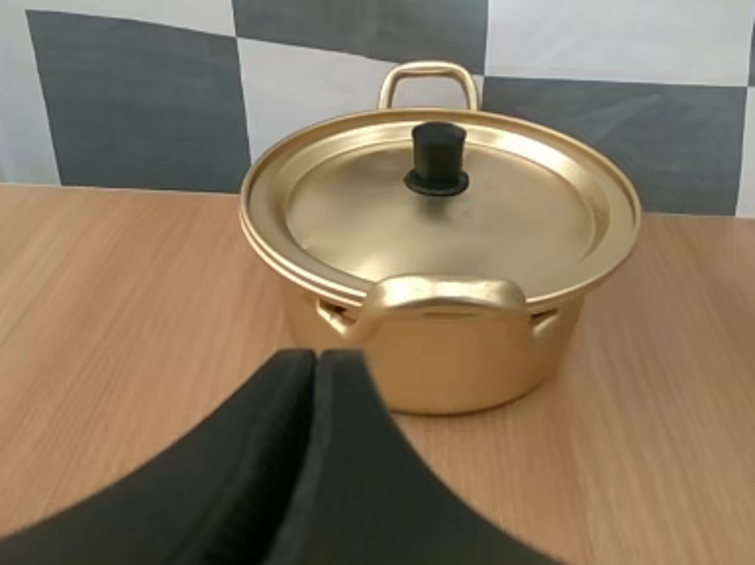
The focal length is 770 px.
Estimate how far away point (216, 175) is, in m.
0.532
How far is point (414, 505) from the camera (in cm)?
7.2
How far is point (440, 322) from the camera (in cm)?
27.0
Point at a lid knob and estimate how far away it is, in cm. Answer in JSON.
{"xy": [436, 173], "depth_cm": 32.3}
